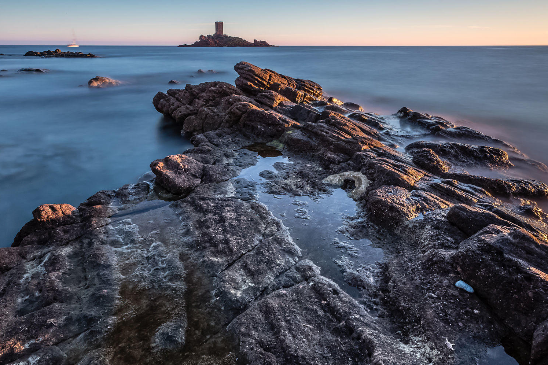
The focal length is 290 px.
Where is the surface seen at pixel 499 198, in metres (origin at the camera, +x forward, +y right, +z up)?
(8.13, 6.48, -0.47)

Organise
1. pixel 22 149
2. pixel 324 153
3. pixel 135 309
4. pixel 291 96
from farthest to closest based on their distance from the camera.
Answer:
pixel 291 96
pixel 22 149
pixel 324 153
pixel 135 309

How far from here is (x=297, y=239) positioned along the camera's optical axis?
622 cm

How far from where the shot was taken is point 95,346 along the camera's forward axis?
4024mm

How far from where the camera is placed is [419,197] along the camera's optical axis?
7000 mm

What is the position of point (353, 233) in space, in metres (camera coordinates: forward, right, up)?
(6.44, 1.80, -1.13)

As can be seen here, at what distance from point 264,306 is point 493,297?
344cm

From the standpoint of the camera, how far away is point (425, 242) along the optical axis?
5615 mm

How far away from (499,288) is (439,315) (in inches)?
39.5

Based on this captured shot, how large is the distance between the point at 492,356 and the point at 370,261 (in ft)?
7.36

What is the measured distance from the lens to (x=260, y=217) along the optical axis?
680 cm

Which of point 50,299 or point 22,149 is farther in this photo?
point 22,149

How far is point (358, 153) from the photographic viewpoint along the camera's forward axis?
946 centimetres

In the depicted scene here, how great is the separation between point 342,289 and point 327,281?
337mm

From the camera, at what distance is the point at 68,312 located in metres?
4.49

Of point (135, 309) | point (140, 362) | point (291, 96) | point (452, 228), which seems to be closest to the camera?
point (140, 362)

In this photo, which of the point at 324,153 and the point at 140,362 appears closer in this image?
the point at 140,362

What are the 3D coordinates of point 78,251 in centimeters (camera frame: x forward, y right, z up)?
(576, -378, -134)

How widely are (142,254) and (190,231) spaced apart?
1033mm

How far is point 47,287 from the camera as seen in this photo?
4.84 metres

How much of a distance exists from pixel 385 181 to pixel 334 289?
420 centimetres

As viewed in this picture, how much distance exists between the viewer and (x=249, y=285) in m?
4.93
